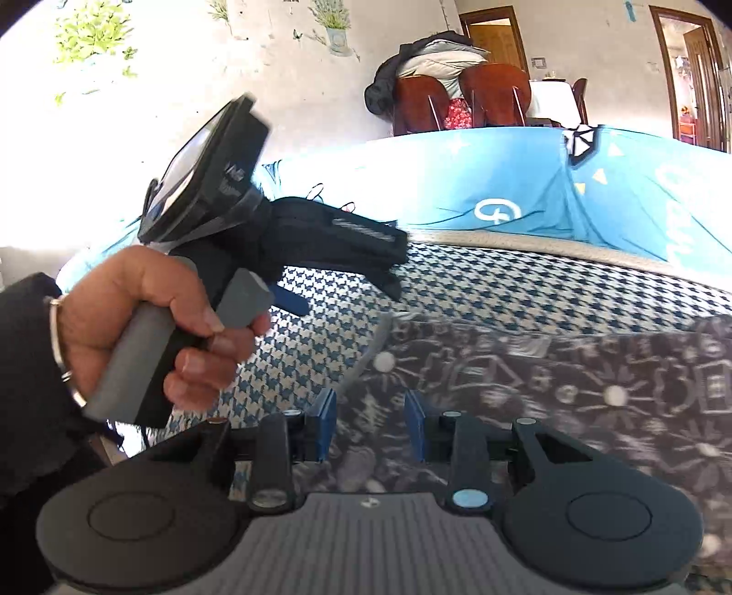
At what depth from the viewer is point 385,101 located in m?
1.476

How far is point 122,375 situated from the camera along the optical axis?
12.5cm

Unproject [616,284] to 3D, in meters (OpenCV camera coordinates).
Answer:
(0.273, -0.037, 0.303)

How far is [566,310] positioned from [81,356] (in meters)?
0.375

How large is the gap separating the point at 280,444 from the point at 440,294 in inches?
12.74

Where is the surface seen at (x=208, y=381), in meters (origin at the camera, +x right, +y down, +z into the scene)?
(-0.080, 0.032, 0.156)

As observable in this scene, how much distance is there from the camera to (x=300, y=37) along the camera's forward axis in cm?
117.1

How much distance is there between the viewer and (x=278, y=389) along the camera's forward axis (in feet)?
1.002

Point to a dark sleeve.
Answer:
[28, 366]

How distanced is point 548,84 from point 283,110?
1376 millimetres

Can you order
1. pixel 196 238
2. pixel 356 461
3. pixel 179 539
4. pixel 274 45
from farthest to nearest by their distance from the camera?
pixel 274 45 → pixel 356 461 → pixel 196 238 → pixel 179 539

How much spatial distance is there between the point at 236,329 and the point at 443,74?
5.487 ft

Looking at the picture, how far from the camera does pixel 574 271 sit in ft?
1.131

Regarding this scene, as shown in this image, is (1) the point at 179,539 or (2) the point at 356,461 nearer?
(1) the point at 179,539

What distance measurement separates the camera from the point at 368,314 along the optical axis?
37.8cm

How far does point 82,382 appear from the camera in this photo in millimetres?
118

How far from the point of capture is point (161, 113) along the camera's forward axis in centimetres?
86.5

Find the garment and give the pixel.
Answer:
(572, 389)

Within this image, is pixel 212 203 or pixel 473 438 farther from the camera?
pixel 212 203
